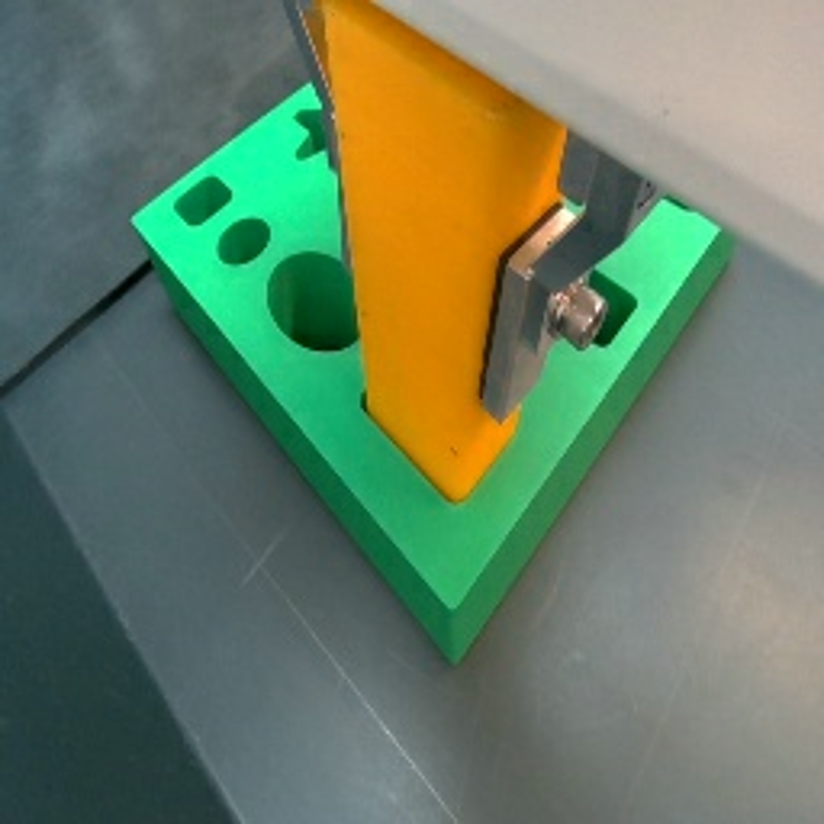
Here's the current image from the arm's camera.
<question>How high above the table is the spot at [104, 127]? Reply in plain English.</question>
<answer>Its height is 5.1cm.</answer>
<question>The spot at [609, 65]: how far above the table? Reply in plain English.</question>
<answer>It's 16.7cm up.</answer>
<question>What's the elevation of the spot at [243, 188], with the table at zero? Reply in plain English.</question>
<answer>Its height is 5.0cm.</answer>
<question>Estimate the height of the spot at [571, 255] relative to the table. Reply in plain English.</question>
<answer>It's 12.7cm up.</answer>
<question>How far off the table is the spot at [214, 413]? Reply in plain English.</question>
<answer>It's 0.0cm up.</answer>
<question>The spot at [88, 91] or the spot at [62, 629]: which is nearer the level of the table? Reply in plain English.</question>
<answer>The spot at [62, 629] is lower.</answer>
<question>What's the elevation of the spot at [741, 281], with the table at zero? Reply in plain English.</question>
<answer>It's 0.0cm up.</answer>
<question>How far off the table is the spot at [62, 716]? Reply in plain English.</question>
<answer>Its height is 4.2cm.</answer>
